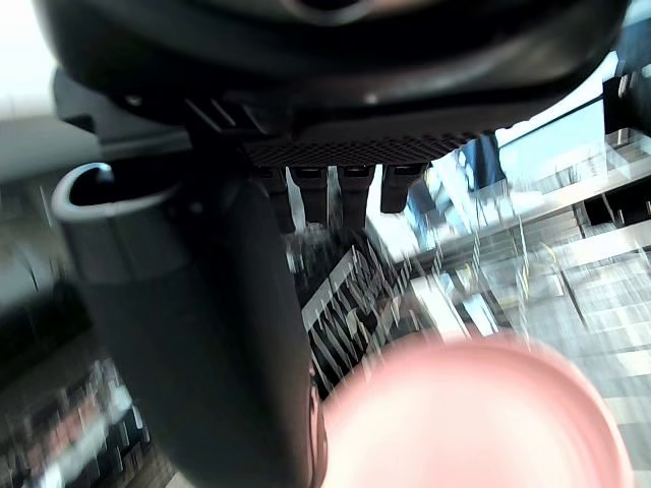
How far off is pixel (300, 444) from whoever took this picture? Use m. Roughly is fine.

0.06 m

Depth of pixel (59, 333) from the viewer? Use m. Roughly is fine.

0.18 m

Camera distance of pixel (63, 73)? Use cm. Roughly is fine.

5 cm

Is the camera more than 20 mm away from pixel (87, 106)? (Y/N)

Y

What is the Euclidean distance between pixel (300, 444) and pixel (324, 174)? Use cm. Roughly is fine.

8 cm

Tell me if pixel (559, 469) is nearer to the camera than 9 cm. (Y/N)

N

